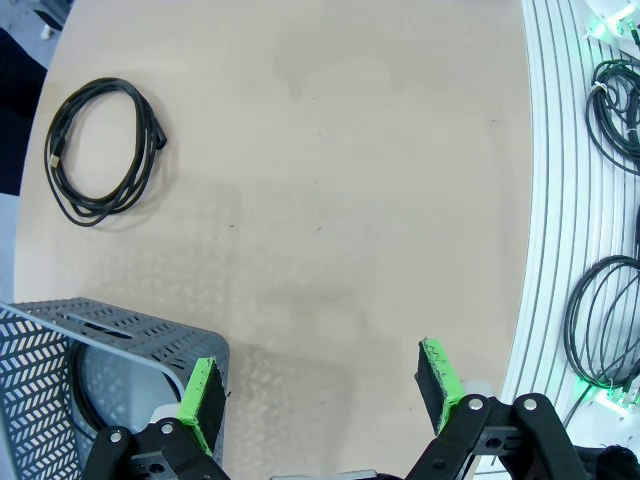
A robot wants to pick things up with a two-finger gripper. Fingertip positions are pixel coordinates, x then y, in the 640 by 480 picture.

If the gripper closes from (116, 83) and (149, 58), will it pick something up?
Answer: No

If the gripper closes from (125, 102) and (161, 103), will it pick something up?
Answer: No

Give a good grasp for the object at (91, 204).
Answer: [[70, 231], [85, 184]]

